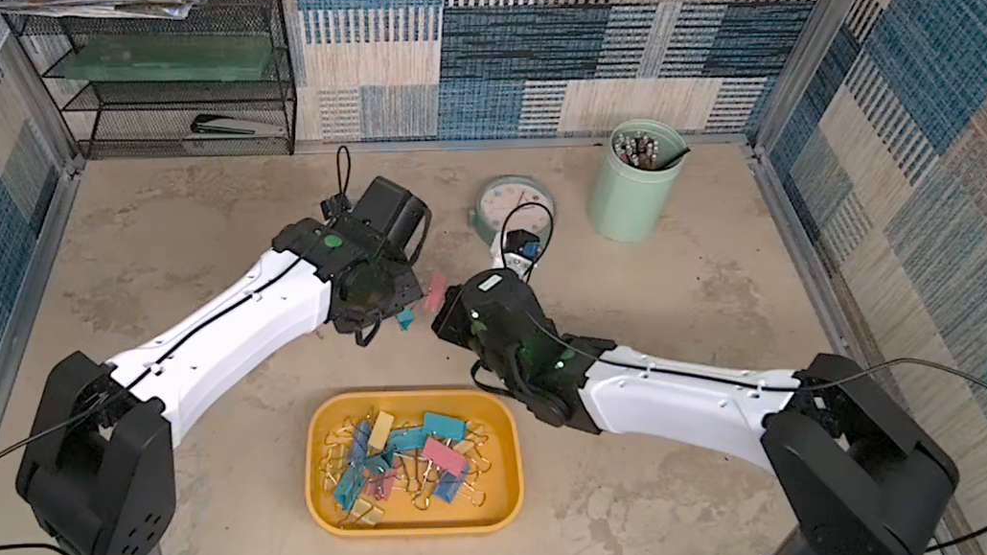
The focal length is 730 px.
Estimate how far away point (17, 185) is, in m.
1.119
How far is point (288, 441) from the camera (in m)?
0.915
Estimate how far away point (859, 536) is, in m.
0.456
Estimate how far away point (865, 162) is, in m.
1.014
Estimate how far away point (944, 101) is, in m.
0.863
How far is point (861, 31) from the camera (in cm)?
101.2
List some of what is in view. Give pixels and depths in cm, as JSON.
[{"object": "yellow plastic storage box", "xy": [380, 464], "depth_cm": 83.7}, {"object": "black wire mesh shelf", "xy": [156, 46], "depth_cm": 109.1}, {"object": "pens in holder", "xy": [641, 151], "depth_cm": 97.7}, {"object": "mint green pen holder", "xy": [630, 203], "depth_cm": 105.3}]
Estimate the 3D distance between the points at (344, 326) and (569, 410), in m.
0.252
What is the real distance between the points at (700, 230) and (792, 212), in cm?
19.4
